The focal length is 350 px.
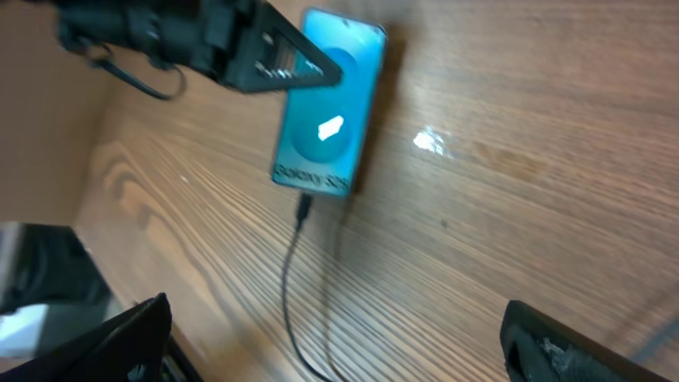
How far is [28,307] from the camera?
4.258 ft

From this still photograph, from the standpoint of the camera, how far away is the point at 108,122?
0.69m

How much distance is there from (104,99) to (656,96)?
0.85 meters

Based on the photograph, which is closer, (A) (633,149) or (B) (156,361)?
(B) (156,361)

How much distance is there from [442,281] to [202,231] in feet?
1.04

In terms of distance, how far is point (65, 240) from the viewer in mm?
1232

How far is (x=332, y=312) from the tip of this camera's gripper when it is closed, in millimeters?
223

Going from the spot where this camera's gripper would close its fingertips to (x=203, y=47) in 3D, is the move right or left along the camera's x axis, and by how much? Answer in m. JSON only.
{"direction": "left", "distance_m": 0.088}

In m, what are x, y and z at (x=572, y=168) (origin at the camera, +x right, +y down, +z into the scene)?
(0.145, -0.013, 0.209)

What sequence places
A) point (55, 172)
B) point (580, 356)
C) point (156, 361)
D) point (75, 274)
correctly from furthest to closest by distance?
1. point (75, 274)
2. point (55, 172)
3. point (156, 361)
4. point (580, 356)

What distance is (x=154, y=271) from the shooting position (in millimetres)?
508

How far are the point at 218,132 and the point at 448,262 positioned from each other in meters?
0.33

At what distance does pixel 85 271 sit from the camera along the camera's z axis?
1.32 meters

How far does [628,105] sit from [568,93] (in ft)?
0.10

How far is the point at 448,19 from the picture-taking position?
10.62 inches

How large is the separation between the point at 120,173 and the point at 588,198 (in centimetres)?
68.5

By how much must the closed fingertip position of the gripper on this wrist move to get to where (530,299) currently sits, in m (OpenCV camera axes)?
(0.123, 0.034, 0.120)

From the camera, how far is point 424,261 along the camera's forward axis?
0.26 meters

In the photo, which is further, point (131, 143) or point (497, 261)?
point (131, 143)

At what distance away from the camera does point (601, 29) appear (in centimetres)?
20.8

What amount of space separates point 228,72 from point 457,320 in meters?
0.24

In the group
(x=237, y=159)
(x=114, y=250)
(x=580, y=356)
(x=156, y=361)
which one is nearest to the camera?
(x=580, y=356)

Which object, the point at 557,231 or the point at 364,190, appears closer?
the point at 557,231

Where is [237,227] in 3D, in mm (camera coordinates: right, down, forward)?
(-115, 44, 399)

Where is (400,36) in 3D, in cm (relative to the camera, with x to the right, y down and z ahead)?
(5.5, -13.2, 29.4)

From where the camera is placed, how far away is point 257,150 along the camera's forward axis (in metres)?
0.39

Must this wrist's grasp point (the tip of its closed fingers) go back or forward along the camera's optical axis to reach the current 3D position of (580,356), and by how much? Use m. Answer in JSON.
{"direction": "back", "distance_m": 0.029}
